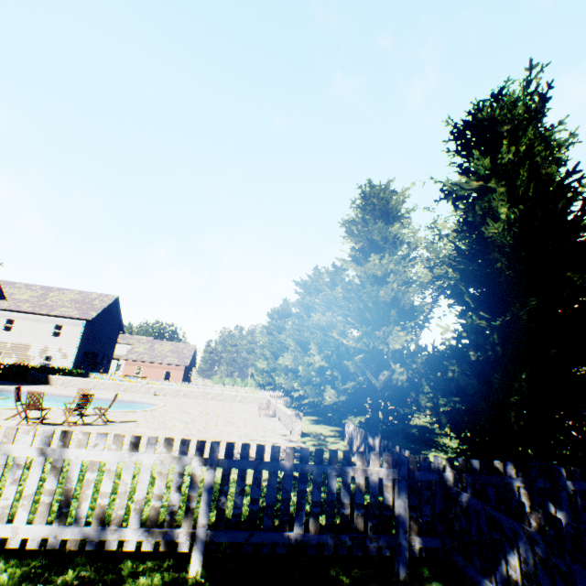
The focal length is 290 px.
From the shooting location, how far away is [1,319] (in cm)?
3294

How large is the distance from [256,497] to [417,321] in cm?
1273

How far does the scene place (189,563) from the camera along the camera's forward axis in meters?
3.69

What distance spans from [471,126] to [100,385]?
30.5 metres

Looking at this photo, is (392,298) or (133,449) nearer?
(133,449)

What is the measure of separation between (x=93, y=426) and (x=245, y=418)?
7.97 metres

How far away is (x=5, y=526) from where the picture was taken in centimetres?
331

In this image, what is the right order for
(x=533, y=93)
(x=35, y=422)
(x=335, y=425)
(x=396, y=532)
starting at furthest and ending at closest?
(x=335, y=425) → (x=35, y=422) → (x=533, y=93) → (x=396, y=532)

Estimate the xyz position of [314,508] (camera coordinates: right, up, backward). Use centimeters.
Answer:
(29, -289, -393)

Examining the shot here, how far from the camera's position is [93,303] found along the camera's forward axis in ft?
123

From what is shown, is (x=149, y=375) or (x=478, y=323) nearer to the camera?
(x=478, y=323)

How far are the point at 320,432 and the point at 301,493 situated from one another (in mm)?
12098

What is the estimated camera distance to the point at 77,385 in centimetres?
2506

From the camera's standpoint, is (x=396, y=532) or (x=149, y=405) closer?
(x=396, y=532)

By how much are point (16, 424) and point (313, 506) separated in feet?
37.1

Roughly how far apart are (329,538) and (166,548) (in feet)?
6.66

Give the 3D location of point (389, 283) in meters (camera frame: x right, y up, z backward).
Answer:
(4.29, 0.43, -13.02)

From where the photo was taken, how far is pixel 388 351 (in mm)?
13555

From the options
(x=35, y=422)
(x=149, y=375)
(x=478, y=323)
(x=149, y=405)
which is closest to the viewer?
(x=478, y=323)

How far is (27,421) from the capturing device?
10.1 metres

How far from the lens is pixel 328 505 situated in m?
3.97

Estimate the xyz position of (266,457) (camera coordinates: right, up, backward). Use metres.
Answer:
(-0.80, -5.01, -8.93)

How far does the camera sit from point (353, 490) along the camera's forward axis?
6.83 meters
